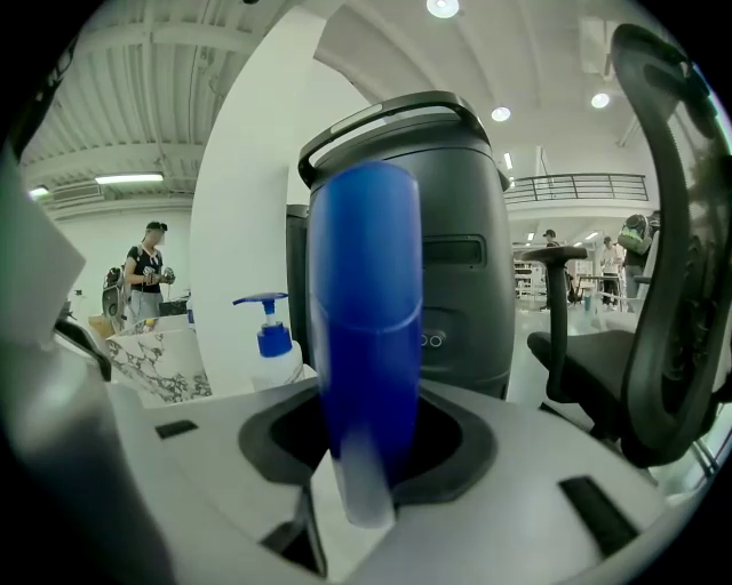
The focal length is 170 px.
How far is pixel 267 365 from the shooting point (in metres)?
0.125

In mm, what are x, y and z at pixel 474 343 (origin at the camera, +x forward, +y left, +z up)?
(280, -192, -96)

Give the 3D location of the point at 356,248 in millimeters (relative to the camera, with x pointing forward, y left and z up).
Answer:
(55, 4, 14)

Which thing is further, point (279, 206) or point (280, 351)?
point (279, 206)

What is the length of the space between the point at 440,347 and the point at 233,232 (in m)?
0.528

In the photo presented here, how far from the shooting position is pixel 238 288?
36.7 centimetres

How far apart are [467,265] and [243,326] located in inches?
20.38

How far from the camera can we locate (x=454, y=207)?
27.4 cm

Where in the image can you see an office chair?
(668,297)

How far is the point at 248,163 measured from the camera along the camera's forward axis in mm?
344

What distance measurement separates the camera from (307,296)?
514 mm

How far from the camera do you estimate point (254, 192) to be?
1.215ft

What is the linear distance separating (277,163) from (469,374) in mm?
710

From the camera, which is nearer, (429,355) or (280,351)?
(280,351)

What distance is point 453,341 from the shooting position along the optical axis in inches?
11.39

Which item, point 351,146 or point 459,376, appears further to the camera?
point 351,146

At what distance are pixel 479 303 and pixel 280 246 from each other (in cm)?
49.1

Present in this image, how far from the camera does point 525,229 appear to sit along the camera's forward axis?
327.2cm

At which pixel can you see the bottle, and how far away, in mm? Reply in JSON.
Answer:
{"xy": [366, 310], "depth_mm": 55}
